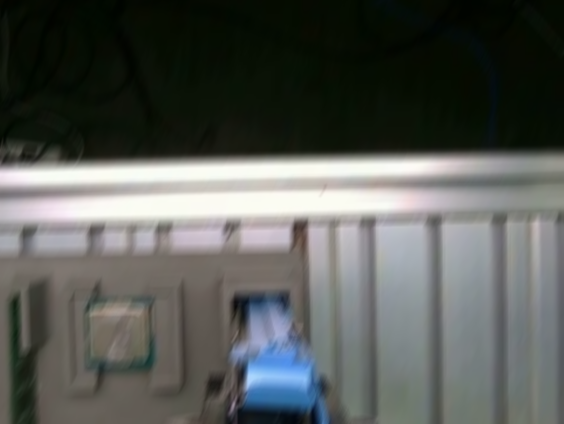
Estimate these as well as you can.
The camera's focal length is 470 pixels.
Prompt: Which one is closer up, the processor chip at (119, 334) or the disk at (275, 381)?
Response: the disk

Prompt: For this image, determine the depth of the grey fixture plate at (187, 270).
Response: approximately 10.3 inches

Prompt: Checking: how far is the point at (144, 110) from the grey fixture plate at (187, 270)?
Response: approximately 35.5 inches

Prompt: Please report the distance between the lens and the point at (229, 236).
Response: approximately 10.7 inches

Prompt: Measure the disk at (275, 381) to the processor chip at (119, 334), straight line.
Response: approximately 5.8 inches

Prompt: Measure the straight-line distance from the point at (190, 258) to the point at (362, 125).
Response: approximately 36.7 inches

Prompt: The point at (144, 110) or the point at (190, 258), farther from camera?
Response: the point at (144, 110)

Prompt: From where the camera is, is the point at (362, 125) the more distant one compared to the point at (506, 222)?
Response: yep

